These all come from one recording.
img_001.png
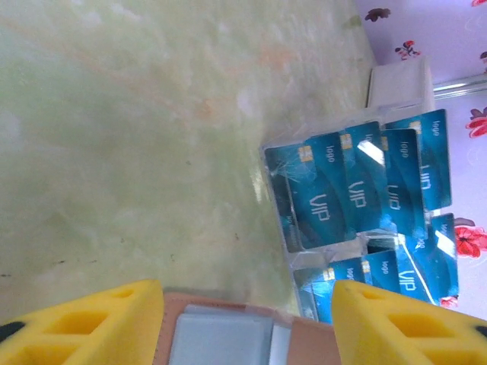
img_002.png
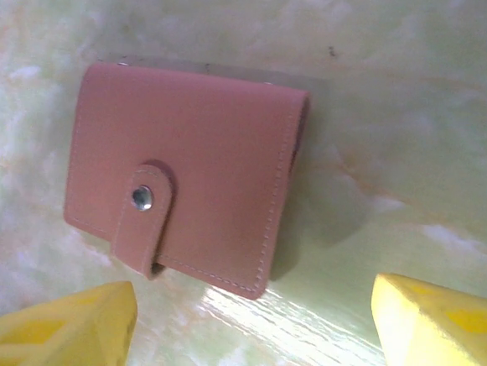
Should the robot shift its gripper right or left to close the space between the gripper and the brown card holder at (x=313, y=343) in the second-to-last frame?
right
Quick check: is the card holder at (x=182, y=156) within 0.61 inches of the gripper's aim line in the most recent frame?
no
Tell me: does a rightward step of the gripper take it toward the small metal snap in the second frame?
no
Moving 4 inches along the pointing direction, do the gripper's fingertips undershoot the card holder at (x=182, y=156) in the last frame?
no
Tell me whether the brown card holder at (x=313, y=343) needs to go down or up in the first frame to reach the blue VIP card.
up
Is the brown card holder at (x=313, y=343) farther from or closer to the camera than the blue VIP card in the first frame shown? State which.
closer
